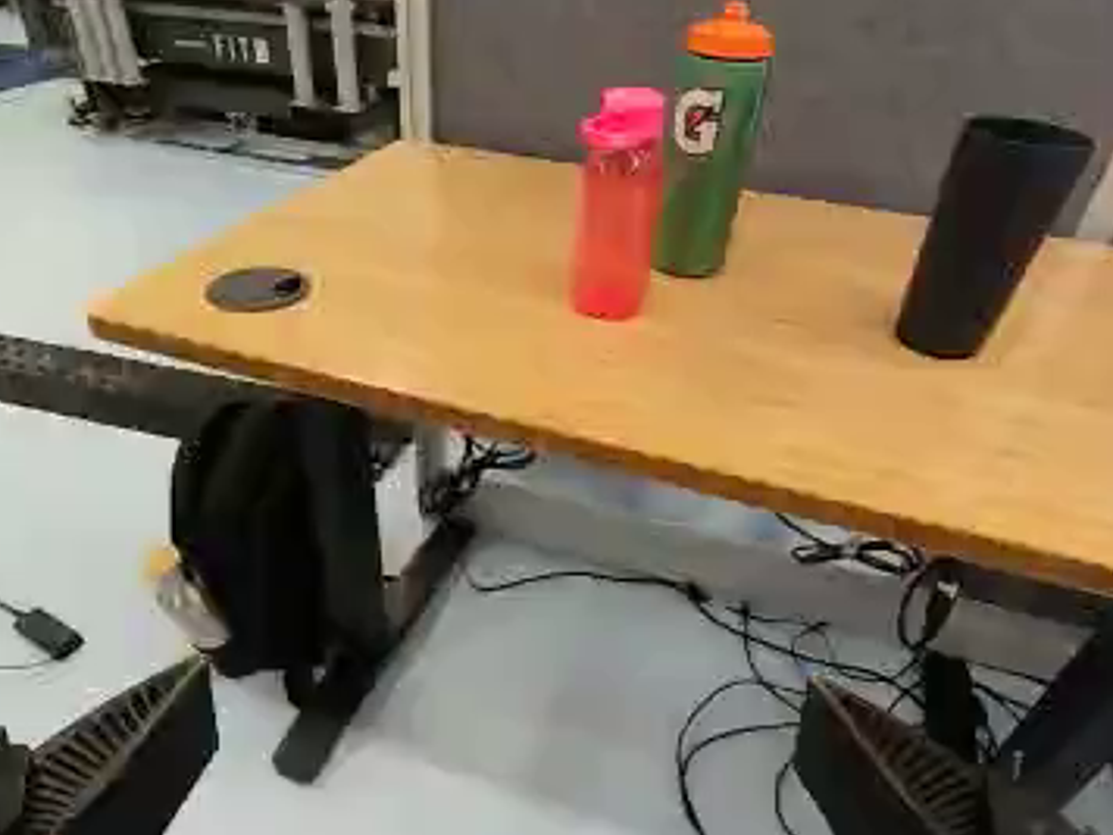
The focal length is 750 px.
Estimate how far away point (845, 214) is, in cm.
87.8
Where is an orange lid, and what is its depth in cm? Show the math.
Location: (736, 35)
Endpoints: (689, 29), (767, 29)
Size in pixels = 767 - 689 = 78 px
Physical size ≈ 6.2 cm
Depth = focal length × physical size / size in pixels = 750 × 6.2 / 78 = 59.6 cm
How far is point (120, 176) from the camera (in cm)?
301.2
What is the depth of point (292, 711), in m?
1.16
